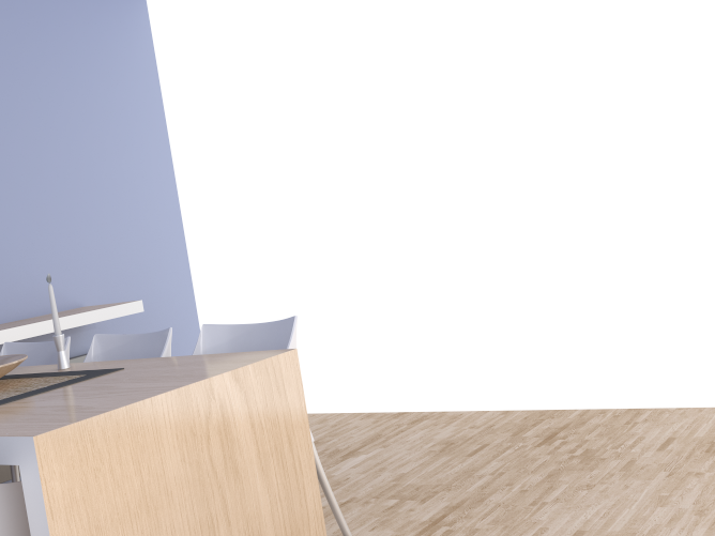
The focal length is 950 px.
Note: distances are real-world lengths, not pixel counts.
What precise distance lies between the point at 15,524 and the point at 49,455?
23 cm

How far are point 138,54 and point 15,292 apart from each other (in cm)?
175

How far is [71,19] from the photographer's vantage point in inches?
210

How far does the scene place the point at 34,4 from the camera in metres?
5.13

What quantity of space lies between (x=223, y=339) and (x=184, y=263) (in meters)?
2.54

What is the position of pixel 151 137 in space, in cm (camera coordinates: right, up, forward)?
(-126, 80, 577)

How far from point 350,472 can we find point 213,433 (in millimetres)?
1651

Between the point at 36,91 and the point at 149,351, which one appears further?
the point at 36,91

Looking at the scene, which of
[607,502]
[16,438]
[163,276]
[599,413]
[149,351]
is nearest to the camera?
[16,438]

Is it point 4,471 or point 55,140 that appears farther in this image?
point 55,140

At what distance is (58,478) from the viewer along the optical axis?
7.07 feet

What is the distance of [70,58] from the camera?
17.4ft

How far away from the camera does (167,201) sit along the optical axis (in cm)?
583

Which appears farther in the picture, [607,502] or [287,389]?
[607,502]

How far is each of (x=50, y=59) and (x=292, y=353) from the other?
3.06 meters

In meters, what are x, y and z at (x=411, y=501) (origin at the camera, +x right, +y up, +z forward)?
(0.20, -0.88, 3.61)

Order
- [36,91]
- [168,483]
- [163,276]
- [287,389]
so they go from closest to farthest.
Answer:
[168,483], [287,389], [36,91], [163,276]

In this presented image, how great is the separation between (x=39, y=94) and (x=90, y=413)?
10.7 ft

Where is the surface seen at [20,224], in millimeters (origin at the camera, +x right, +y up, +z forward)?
(-1764, 230, 4911)

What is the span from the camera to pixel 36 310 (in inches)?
195

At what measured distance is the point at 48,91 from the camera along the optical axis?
5.15 metres

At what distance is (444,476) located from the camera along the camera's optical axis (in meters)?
3.87

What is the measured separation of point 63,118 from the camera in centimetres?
522
